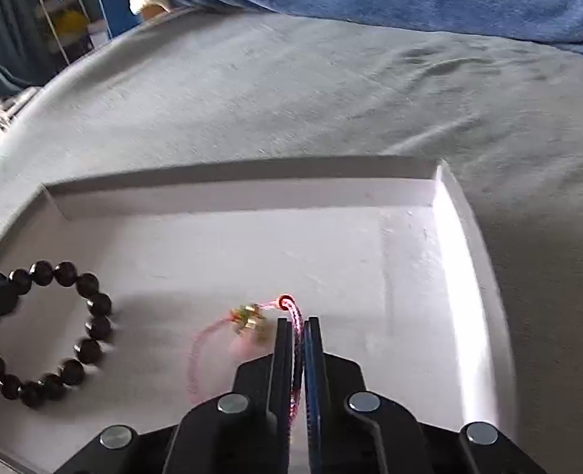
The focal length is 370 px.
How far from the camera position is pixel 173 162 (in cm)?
31.2

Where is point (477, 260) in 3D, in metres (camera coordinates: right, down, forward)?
(0.080, 0.010, 0.146)

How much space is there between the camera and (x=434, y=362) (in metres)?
0.150

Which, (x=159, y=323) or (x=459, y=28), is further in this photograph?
(x=459, y=28)

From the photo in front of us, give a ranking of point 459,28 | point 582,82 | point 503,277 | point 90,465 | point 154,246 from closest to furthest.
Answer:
point 90,465 → point 503,277 → point 154,246 → point 582,82 → point 459,28

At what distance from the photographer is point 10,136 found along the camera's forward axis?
432mm

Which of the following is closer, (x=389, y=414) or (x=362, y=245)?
(x=389, y=414)

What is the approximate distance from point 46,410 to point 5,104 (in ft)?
5.967

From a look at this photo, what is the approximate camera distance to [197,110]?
1.241 feet

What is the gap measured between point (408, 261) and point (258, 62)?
0.382 meters

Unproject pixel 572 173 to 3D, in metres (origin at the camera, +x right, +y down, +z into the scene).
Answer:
(0.224, -0.051, 0.233)

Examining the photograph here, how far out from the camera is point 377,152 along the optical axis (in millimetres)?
282

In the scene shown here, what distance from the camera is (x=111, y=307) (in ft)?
0.653

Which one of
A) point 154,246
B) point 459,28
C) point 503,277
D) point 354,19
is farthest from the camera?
point 354,19

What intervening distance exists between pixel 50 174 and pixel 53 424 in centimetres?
28.8

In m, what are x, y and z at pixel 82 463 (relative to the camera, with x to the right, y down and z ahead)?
(-0.040, 0.042, 0.053)

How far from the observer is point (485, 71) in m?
0.380

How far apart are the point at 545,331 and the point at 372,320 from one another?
0.091 m

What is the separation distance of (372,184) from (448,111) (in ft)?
0.542

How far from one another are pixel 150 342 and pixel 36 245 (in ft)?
0.480

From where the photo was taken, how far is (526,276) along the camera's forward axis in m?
0.177

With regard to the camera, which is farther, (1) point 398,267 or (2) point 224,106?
(2) point 224,106

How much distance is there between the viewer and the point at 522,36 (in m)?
0.515
